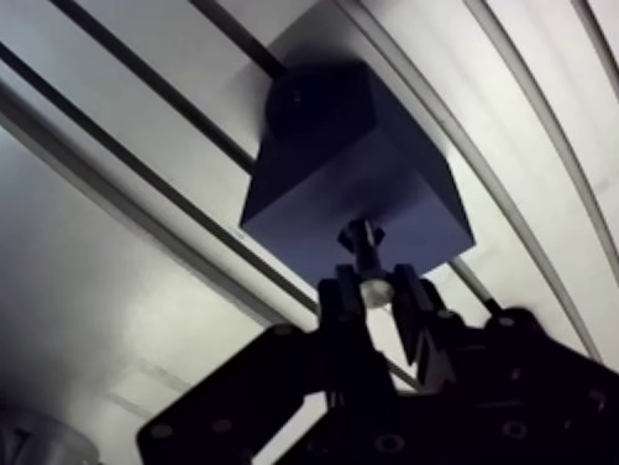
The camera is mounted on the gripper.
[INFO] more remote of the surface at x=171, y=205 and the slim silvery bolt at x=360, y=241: surface at x=171, y=205
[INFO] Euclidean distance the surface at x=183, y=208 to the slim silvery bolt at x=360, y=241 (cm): 14.0
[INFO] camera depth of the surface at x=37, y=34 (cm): 20.9
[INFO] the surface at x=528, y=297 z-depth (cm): 32.4
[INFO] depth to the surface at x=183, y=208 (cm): 28.6
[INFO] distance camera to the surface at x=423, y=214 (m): 0.190
